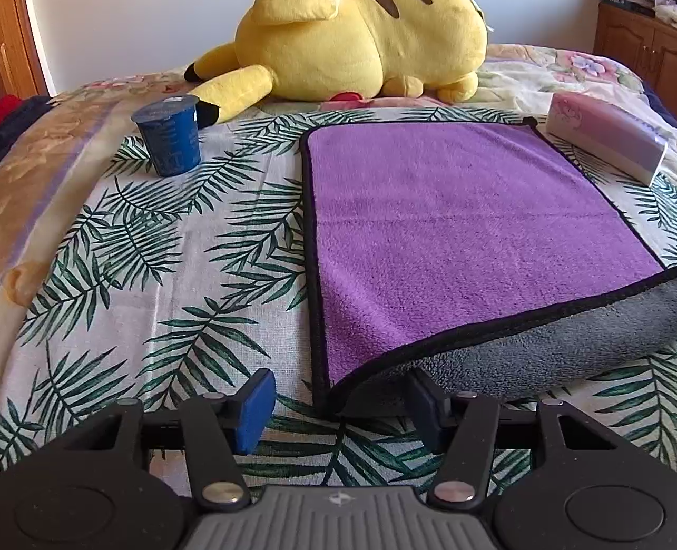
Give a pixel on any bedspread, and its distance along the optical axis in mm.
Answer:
(138,259), 265 mm
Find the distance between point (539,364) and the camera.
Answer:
176 mm
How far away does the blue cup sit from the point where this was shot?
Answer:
323 mm
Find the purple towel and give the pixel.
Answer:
(463,217)
